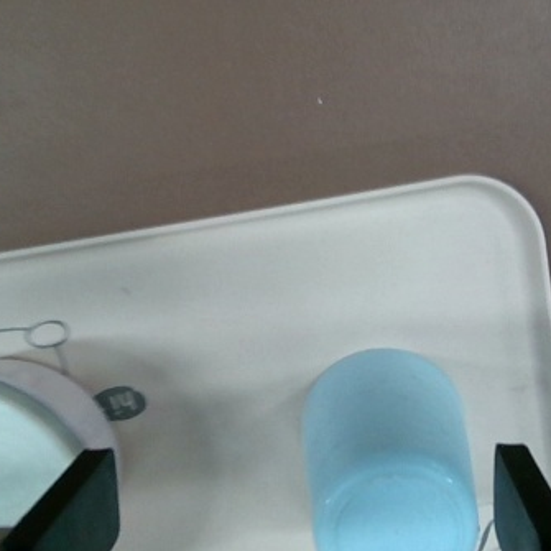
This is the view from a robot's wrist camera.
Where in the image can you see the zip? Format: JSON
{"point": null}
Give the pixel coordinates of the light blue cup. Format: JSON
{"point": [388, 490]}
